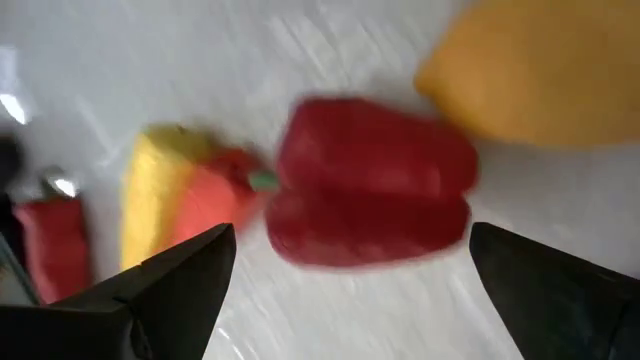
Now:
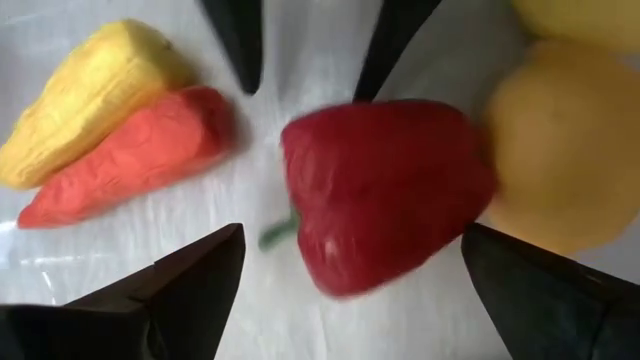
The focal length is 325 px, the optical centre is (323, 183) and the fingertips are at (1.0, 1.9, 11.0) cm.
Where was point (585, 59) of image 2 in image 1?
out of view
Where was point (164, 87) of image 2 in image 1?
[194, 166]
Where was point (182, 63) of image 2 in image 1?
[199, 138]
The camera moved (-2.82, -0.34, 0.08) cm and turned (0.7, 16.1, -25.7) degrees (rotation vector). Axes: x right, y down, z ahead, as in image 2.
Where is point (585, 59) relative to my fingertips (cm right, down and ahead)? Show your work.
Same point in image 1: out of view, so can't triangulate
Estimated depth ≈ 10.1 cm
Right of the camera ≈ 8.3 cm
Down from the camera ≈ -3.9 cm
Offset = (right, down, depth) − fingertips = (8.3, -3.9, 10.1) − (1.0, 1.9, 11.0) = (7.3, -5.8, -0.9) cm
Would closing now pinch that exact spot? no
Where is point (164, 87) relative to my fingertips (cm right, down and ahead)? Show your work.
Same point in image 1: (194, 166)
Lens distortion: small
Corrected for the turn = (194, 166) rotated by (-0.7, -16.1, 25.7) degrees = (100, 82)
Disparity in x = 100 − 164 = -64 px
Pixels from centre = 100 − 323 = -223 px
Depth = (focal length × move right − pixels from centre × move ahead) / disparity = (325 × (-2.82) − (-223) × 0.08) / (-64) = (-916.5 − (-17.84)) / (-64) = -898.66 / (-64) = 14.0 cm
Right of the camera = (x − centre x) × depth / focal length = (164 − 323) × 14.0 / 325 = -6.8 cm
Down from the camera = (y − centre y) × depth / focal length = (87 − 183) × 14.0 / 325 = -4.1 cm
Offset = (right, down, depth) − fingertips = (-6.8, -4.1, 14.0) − (1.0, 1.9, 11.0) = (-7.8, -6.0, 3.0) cm
Would closing now pinch that exact spot? no
